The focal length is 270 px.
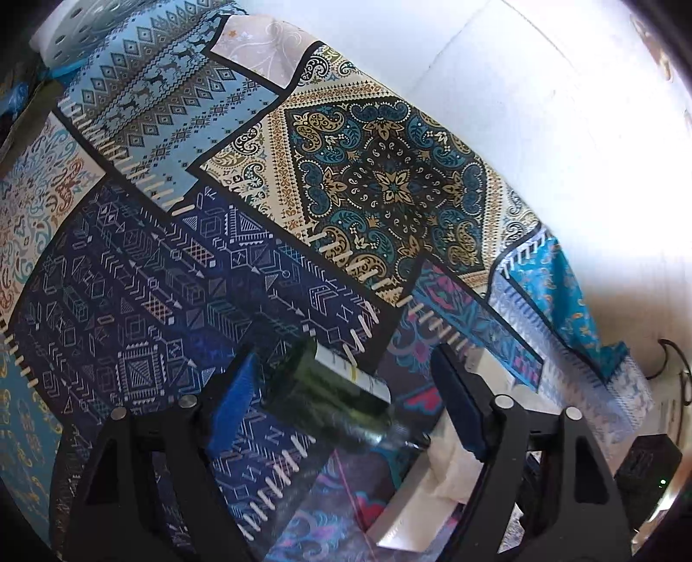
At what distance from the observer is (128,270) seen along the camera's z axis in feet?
0.359

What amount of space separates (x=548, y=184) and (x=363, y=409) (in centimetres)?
21.7

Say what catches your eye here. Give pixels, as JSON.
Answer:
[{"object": "black box", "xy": [645, 471]}, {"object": "dark green glass bottle", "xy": [333, 394]}]

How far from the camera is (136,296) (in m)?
0.109

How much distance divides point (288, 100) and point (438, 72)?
11.9 centimetres

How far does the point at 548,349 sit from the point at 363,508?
0.255 m

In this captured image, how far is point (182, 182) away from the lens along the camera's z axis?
0.441 ft

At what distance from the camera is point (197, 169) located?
14.1 cm

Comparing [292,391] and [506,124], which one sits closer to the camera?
[292,391]

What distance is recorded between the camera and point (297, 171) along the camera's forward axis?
169mm

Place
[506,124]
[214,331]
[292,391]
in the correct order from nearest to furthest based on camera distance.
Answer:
[292,391]
[214,331]
[506,124]

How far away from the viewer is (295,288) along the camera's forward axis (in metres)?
0.146

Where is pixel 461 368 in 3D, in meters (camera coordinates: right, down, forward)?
(0.043, 0.034, 0.090)

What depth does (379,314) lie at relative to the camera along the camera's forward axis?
0.162m

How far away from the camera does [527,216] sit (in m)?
0.185

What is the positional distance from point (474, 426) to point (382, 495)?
0.109 m

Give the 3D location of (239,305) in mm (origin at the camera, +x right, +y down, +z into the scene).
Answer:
(-56, 14, 131)

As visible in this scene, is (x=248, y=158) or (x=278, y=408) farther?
(x=248, y=158)
